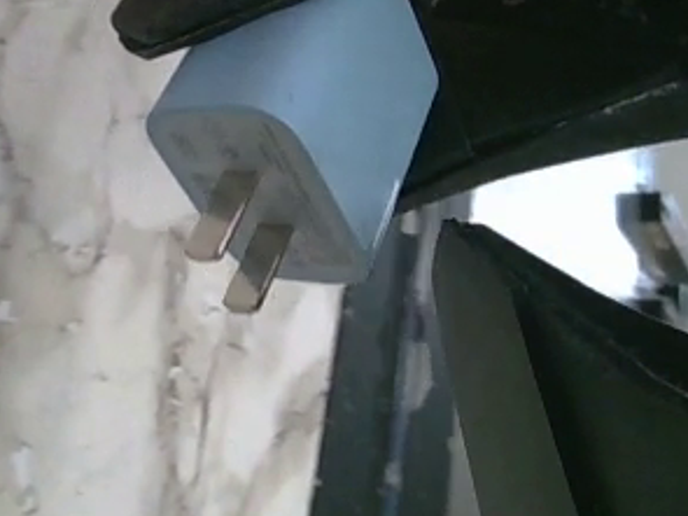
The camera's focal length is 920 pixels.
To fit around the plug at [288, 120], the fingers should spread 4.7 centimetres.
